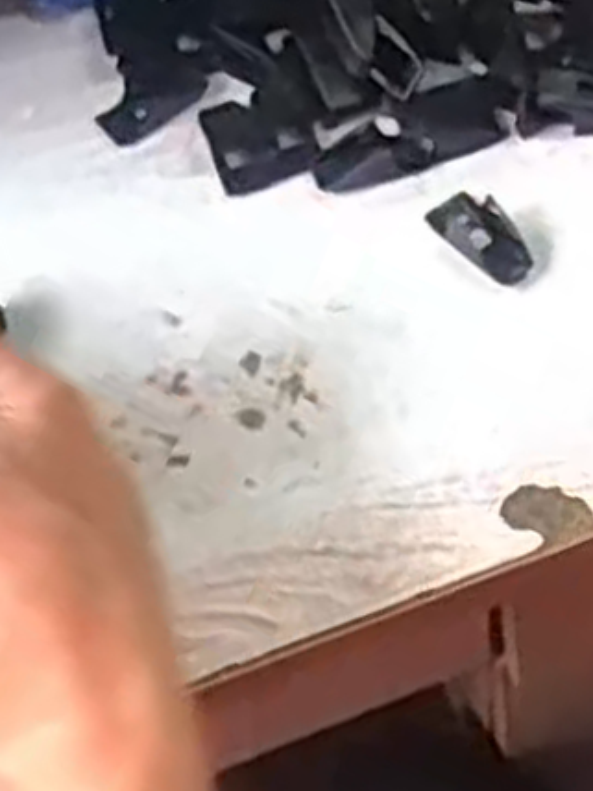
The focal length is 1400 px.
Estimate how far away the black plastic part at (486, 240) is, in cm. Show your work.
Edge pixels: (440, 204), (528, 281)
Real size: about 4.0 cm
Size in pixels = sqrt((528 - 440)^2 + (281 - 204)^2) = 117 px
Distance from the camera = focal length * real size / size in pixels = 1400 * 4.0 / 117 = 47.9 cm
